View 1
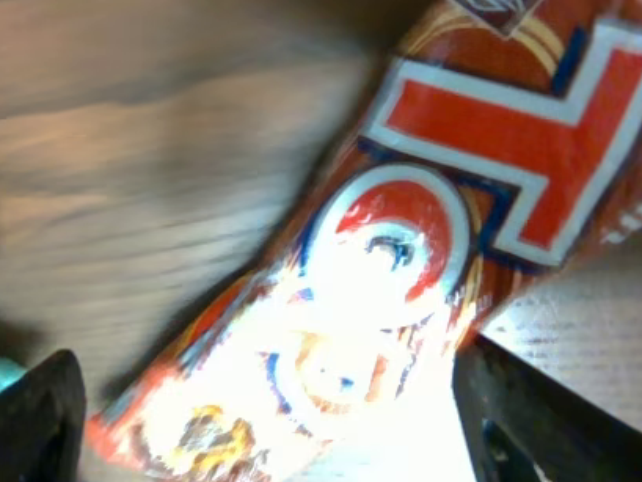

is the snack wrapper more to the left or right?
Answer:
right
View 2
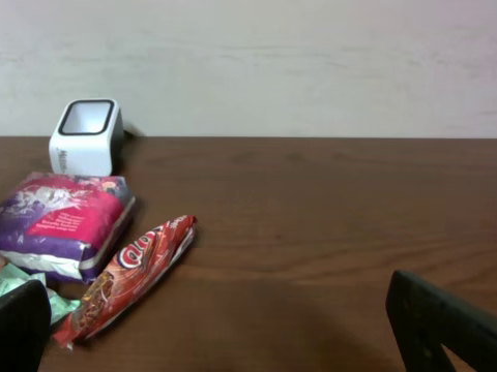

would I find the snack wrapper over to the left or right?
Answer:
left
